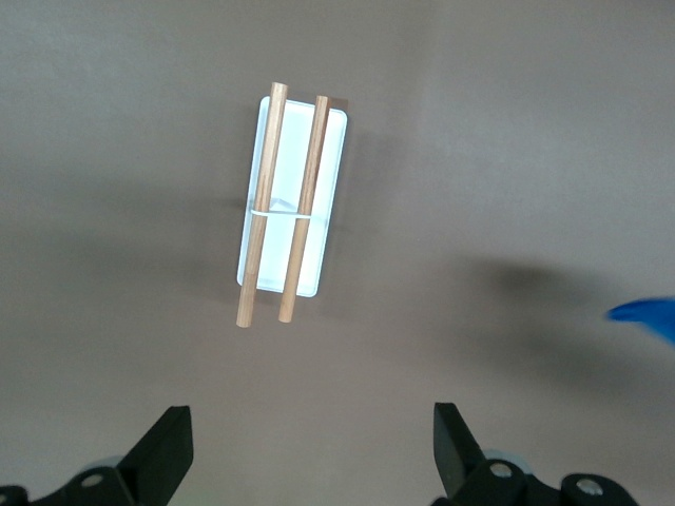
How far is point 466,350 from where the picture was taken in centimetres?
57.9

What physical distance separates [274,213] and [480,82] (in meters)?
0.306

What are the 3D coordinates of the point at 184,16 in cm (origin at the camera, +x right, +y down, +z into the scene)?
(-18.1, -27.9, 46.9)

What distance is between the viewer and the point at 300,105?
1.606ft

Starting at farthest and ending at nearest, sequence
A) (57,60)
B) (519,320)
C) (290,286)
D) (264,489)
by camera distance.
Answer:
1. (264,489)
2. (519,320)
3. (57,60)
4. (290,286)

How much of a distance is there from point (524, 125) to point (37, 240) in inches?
25.03

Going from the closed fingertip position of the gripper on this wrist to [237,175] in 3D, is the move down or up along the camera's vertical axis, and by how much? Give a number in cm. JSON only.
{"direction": "up", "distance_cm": 16.5}

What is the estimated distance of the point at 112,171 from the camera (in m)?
0.502

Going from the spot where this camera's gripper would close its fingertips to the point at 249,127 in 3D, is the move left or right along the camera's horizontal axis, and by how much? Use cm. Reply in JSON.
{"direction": "left", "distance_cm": 10.1}

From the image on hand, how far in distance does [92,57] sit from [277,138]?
28.3 centimetres

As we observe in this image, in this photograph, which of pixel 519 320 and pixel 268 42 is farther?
pixel 519 320

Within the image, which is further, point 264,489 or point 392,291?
point 264,489

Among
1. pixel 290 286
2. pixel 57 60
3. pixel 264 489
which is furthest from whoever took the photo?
pixel 264 489

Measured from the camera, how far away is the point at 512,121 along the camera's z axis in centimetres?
51.2

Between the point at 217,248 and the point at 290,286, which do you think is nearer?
the point at 290,286

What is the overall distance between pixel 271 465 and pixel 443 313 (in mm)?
340

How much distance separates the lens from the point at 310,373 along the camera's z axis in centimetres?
57.5

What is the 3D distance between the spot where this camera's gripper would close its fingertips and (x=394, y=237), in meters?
0.392

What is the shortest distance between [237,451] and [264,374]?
0.431 ft

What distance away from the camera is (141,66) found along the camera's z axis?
478mm

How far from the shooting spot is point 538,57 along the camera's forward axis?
49.7 cm

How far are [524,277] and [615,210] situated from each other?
0.149 m

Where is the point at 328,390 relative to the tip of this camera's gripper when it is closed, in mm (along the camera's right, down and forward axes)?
(-7, 127, 418)

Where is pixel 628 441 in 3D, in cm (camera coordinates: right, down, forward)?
(44.4, 28.4, 62.6)

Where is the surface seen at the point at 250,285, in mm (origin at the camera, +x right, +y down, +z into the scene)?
(-90, 28, 408)

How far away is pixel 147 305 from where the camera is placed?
0.541 m

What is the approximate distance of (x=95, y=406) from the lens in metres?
0.570
